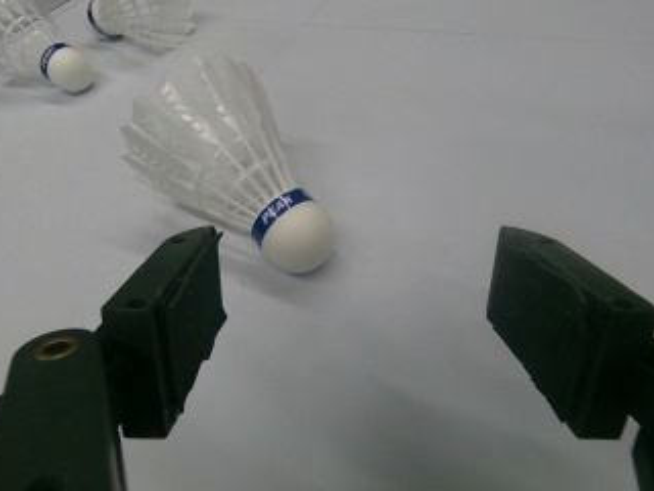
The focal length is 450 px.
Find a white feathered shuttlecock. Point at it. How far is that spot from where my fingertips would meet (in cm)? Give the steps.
Where the fingertips would meet: at (355, 271), depth: about 11.2 cm
White feathered shuttlecock: at (154, 21), depth: about 32.4 cm
Ahead = object depth - fingertip depth = 32.4 - 11.2 = 21.2 cm
Right of the fingertips: about -13.0 cm
Down from the fingertips: about -17.0 cm
Straight-line distance = sqrt(ahead^2 + right^2 + down^2) = sqrt(21.2^2 + (-13.0)^2 + (-17.0)^2) = 30.1 cm
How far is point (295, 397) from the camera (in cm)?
13.3
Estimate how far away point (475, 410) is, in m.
0.124
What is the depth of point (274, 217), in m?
0.146
